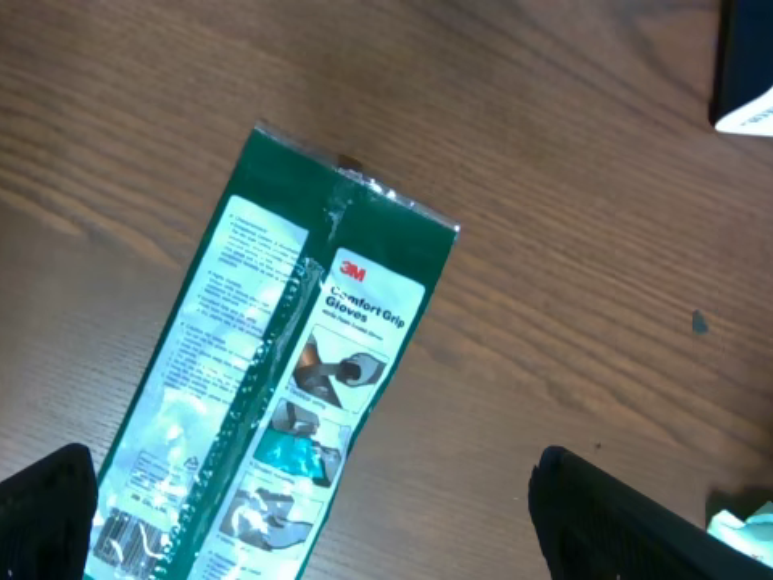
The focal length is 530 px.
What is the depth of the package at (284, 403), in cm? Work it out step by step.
Physical span ≈ 12.7 cm
Endpoints: (159, 346), (355, 436)
Span in the image = √((355 − 159)² + (436 − 346)²) = 216 px
Depth = focal length × physical span ÷ span in the image = 530 × 12.7 ÷ 216 = 31.2 cm
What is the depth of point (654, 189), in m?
0.334
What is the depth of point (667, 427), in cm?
34.3
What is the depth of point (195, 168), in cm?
31.2
